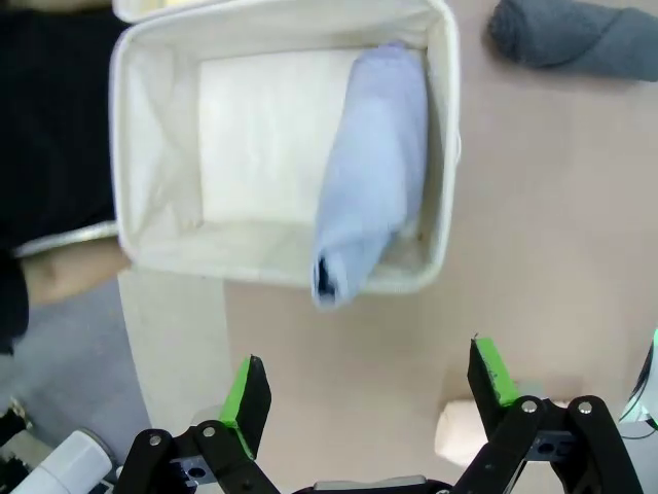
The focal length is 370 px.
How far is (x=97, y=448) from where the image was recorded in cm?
203.6

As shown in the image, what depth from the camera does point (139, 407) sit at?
6.073ft

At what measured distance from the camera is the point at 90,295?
67.03 inches

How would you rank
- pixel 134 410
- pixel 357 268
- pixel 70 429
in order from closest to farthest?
pixel 357 268 → pixel 134 410 → pixel 70 429

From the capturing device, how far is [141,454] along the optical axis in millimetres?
81

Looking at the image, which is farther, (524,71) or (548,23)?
(524,71)

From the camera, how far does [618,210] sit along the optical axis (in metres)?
0.34

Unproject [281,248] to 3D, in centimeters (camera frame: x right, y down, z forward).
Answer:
(-4.1, -0.2, 33.6)

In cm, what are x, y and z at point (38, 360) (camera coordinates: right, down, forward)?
(-209.4, 79.9, 203.9)

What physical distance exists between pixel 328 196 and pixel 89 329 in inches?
82.64

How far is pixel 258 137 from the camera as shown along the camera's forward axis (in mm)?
392

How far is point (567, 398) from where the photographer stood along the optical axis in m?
0.41

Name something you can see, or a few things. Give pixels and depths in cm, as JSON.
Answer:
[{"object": "blue towel", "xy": [372, 179], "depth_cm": 24.9}]

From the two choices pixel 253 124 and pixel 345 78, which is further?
pixel 253 124

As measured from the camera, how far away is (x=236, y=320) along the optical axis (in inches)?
18.55

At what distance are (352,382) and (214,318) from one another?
3.928 ft

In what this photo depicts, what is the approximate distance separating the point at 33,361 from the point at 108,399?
0.83 metres

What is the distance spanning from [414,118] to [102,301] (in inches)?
75.21
